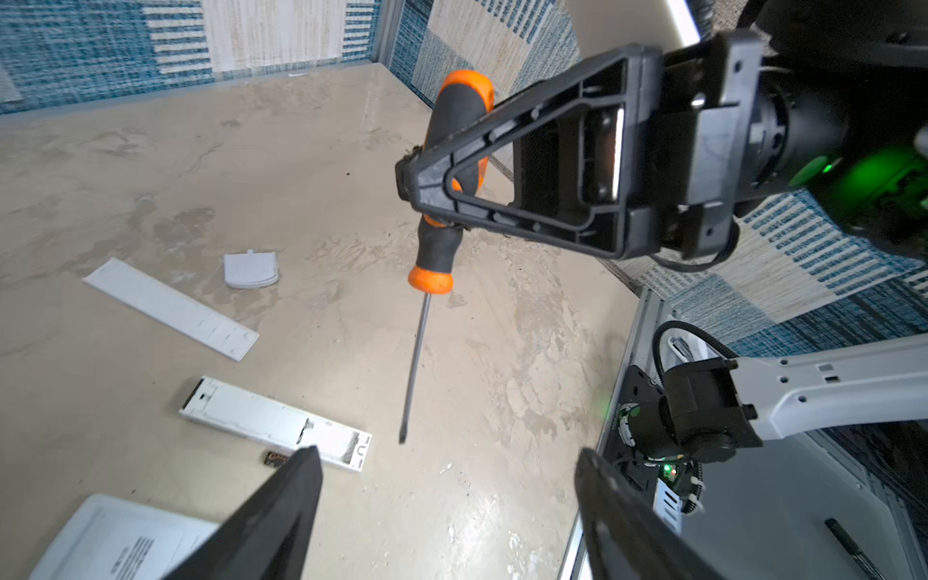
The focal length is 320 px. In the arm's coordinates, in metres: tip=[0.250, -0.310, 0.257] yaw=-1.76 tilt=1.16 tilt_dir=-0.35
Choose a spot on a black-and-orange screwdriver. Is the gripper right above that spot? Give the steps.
Black-and-orange screwdriver: pixel (439, 252)
Spot straight below the gripper: (340, 523)
Offset right in the picture: about -0.004 m
Offset up in the picture: about 0.073 m
Picture right, in the arm's axes = (cos(yaw), sin(yaw)) = (cos(-1.76), sin(-1.76)) = (-0.188, -0.982)
Picture up, in the arm's axes = (-sin(yaw), cos(yaw)) = (0.982, -0.188)
Move = offset right * picture right + offset up * picture up = -0.004 * (-0.188, -0.982) + 0.073 * (0.982, -0.188) = (0.072, -0.010) m
Target = tip + move = (0.250, -0.310) + (0.072, -0.010) = (0.322, -0.320) m
Length of the move = sqrt(0.072^2 + (-0.010)^2) = 0.073 m
Lined up (within 0.02 m)? 0.073 >= 0.02, so no
